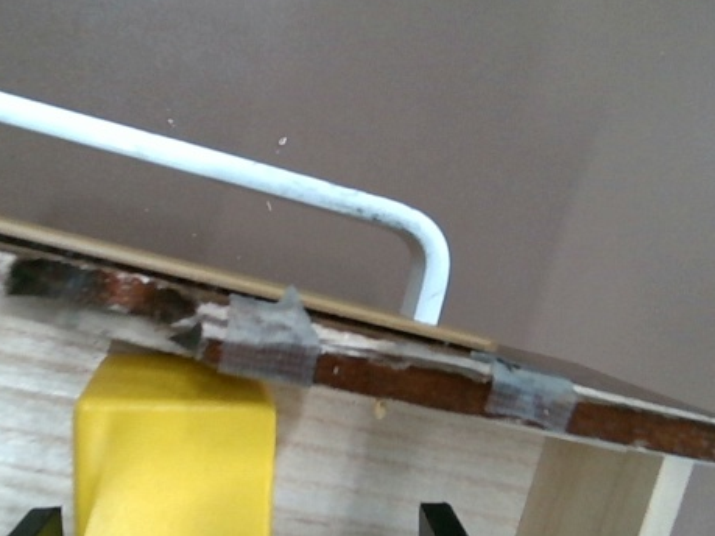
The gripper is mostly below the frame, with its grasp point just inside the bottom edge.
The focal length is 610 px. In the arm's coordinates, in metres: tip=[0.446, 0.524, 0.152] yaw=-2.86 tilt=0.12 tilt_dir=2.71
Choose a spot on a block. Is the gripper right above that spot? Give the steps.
Block: at (178, 472)
Going straight down, the gripper lands at: (243, 516)
Gap right in the picture ≈ -0.015 m
Gap up in the picture ≈ 0.023 m
Picture right, in the arm's axes = (cos(yaw), sin(yaw)) = (cos(-2.86), sin(-2.86)) = (-0.961, -0.278)
Picture up, in the arm's axes = (-sin(yaw), cos(yaw)) = (0.278, -0.961)
Move = gap right × picture right + gap up × picture up = -0.015 × (-0.961, -0.278) + 0.023 × (0.278, -0.961) = (0.021, -0.018) m
New position = tip + move = (0.446, 0.524) + (0.021, -0.018) = (0.467, 0.506) m
Length of the move = √(0.021² + (-0.018)²) = 0.028 m
Lined up (within 0.02 m)? 0.028 ≥ 0.02, so no
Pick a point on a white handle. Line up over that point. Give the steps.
White handle: at (140, 147)
Going straight down, the gripper lands at: (243, 516)
Gap right in the picture ≈ -0.022 m
Gap up in the picture ≈ 0.099 m
Picture right, in the arm's axes = (cos(yaw), sin(yaw)) = (cos(-2.86), sin(-2.86)) = (-0.961, -0.278)
Picture up, in the arm's axes = (-sin(yaw), cos(yaw)) = (0.278, -0.961)
Move = gap right × picture right + gap up × picture up = -0.022 × (-0.961, -0.278) + 0.099 × (0.278, -0.961) = (0.049, -0.089) m
New position = tip + move = (0.446, 0.524) + (0.049, -0.089) = (0.495, 0.435) m
Length of the move = √(0.049² + (-0.089)²) = 0.102 m
Already lined up (within 0.02 m)? 0.102 ≥ 0.02, so no
